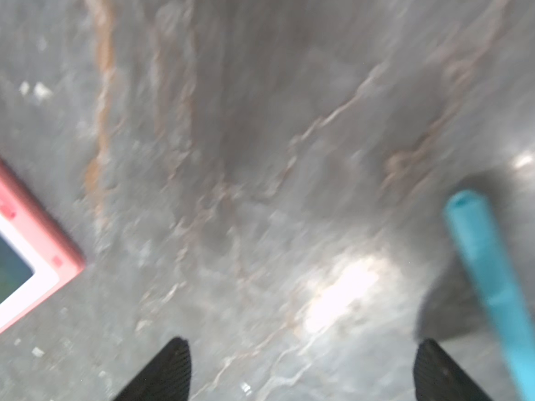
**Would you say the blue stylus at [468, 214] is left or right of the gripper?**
That's right.

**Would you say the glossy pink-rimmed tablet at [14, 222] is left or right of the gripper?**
That's left.

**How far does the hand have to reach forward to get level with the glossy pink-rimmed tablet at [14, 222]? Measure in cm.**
4 centimetres more.

